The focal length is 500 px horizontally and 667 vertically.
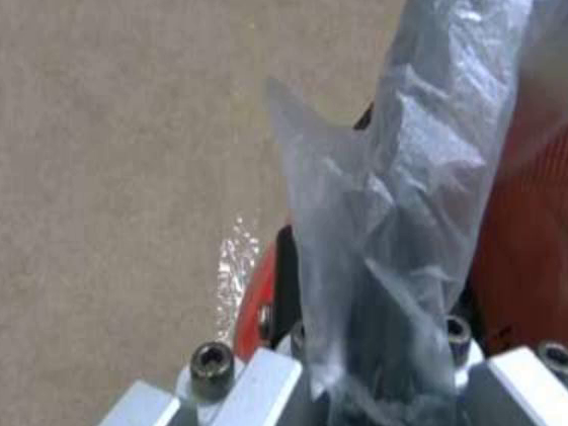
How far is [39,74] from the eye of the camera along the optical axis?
26.67 inches

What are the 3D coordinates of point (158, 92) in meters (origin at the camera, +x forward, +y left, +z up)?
(0.666, 0.166, 0.121)

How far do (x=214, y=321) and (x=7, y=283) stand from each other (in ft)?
0.701

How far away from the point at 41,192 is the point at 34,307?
0.391 ft

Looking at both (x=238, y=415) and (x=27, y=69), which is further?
(x=27, y=69)

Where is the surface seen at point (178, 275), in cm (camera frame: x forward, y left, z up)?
(52.2, 10.9, -4.9)

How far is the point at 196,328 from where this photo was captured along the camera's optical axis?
492 millimetres

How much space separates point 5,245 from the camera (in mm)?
535

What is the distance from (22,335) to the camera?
48.3 centimetres

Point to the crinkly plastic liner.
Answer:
(414, 156)

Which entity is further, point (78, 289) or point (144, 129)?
point (144, 129)

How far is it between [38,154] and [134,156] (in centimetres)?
11.3

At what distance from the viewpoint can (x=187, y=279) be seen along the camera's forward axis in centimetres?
52.0

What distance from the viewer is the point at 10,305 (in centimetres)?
49.9

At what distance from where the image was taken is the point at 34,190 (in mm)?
575

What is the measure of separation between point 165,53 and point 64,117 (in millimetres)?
155

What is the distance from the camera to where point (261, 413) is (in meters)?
0.081

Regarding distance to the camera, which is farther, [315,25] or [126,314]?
[315,25]
